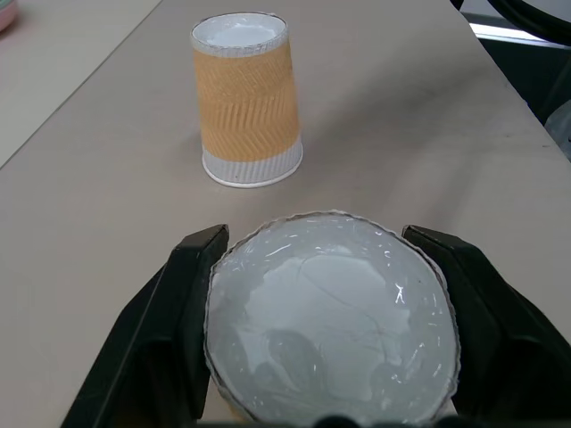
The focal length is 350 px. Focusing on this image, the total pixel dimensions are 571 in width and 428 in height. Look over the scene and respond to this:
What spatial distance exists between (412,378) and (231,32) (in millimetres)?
181

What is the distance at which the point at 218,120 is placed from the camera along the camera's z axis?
7.78 inches

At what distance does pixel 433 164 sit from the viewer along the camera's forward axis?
236 millimetres

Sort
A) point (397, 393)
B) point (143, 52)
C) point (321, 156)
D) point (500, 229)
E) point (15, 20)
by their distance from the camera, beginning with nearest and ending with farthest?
point (397, 393), point (500, 229), point (321, 156), point (143, 52), point (15, 20)

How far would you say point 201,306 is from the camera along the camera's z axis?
0.232 feet

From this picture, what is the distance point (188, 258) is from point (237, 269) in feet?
0.04

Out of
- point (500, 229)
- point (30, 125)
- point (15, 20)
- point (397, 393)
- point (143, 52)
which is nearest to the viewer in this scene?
point (397, 393)

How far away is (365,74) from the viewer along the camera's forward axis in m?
0.33

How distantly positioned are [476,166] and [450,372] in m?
0.21

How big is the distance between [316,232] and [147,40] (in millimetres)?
410

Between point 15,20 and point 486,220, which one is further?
point 15,20

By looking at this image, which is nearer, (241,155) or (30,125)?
(241,155)

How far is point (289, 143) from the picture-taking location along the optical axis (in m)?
0.22

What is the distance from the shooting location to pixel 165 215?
8.23 inches

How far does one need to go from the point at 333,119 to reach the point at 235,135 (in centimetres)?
10.3

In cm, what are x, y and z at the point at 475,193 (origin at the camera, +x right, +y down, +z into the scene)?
(11.7, -1.4, 21.7)

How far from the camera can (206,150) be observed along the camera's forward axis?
0.22m

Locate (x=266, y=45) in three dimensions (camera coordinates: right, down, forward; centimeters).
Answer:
(-1.0, -8.6, 17.5)

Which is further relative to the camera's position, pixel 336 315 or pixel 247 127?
pixel 247 127

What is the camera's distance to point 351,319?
68 millimetres

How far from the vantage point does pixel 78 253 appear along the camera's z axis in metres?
0.19

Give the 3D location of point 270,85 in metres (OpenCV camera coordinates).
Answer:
(-0.009, -0.070, 0.188)

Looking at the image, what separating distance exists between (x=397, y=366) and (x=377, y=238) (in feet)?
0.08
